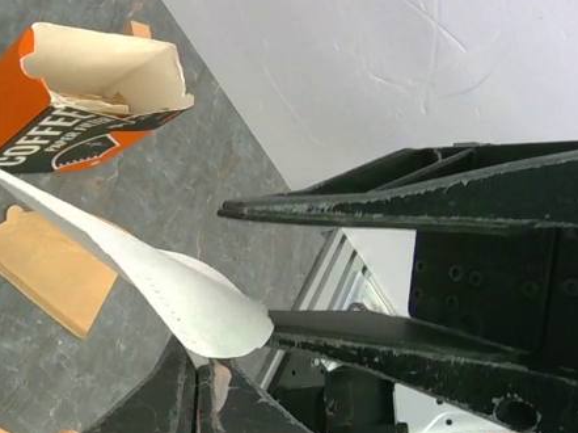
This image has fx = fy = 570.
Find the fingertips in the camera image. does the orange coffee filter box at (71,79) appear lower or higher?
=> Higher.
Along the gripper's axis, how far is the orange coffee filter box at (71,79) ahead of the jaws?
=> 30.2 cm.
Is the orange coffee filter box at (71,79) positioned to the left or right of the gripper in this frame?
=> Left.
